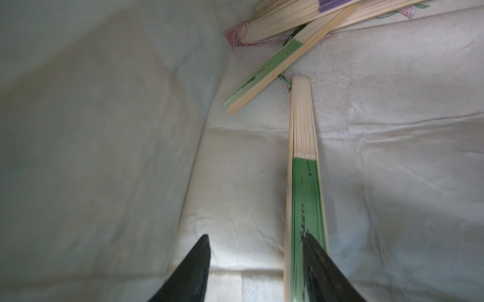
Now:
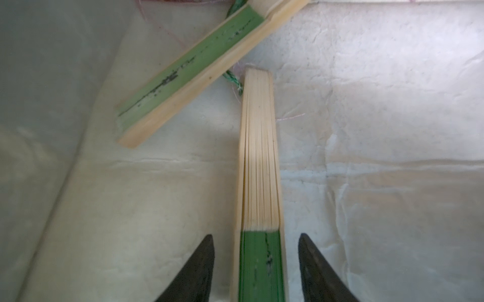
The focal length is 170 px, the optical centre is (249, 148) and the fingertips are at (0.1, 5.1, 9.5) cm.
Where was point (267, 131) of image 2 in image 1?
[307, 108]
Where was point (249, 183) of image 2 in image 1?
[296, 133]
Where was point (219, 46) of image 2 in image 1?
[278, 60]
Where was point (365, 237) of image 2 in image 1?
[376, 167]
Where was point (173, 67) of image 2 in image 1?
[253, 74]
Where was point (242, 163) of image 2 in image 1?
[291, 122]
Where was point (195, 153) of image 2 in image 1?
[263, 125]
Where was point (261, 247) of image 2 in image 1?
[304, 166]
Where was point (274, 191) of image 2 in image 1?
[312, 138]
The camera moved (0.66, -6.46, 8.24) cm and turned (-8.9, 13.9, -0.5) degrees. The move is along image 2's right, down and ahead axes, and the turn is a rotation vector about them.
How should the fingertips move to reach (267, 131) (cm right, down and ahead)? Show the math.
Same point in image 1: (307, 108)
Lens distortion: small
With the camera's turn undone = (307, 108) rotated by (8.9, -13.9, 0.5) degrees = (266, 82)
Disparity in y = 82 - 131 = -49 px
Pixels from centre = 82 - 148 = -66 px
Depth = (focal length * move down - pixels from centre * move ahead) / disparity = (170 * (-6.46) - (-66) * 8.24) / (-49) = (-1098.2 - (-543.84)) / (-49) = -554.36 / (-49) = 11.3 cm
Right of the camera = (x - centre x) * depth / focal length = (267 - 249) * 11.3 / 170 = 1.2 cm
Down from the camera = (y - centre y) * depth / focal length = (131 - 148) * 11.3 / 170 = -1.1 cm
From the fingertips = (right, down, depth) - fingertips = (1.2, -1.1, 11.3) - (0.1, 5.1, 9.5) = (1.1, -6.2, 1.8) cm
Between the fingers? no
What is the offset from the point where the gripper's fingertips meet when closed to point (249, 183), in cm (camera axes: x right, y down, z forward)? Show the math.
Same point in image 1: (296, 133)
Lens distortion: small
With the camera's turn undone = (296, 133) rotated by (8.9, -13.9, 0.5) degrees = (254, 107)
Disparity in y = 107 - 183 = -76 px
Pixels from centre = 107 - 148 = -41 px
Depth = (focal length * move down - pixels from centre * move ahead) / disparity = (170 * (-6.46) - (-41) * 8.24) / (-76) = (-1098.2 - (-337.84)) / (-76) = -760.36 / (-76) = 10.0 cm
Right of the camera ≈ 0.0 cm
Down from the camera ≈ 1.9 cm
From the fingertips = (right, down, depth) - fingertips = (0.0, 1.9, 10.0) - (0.1, 5.1, 9.5) = (-0.1, -3.2, 0.5) cm
Between the fingers? no
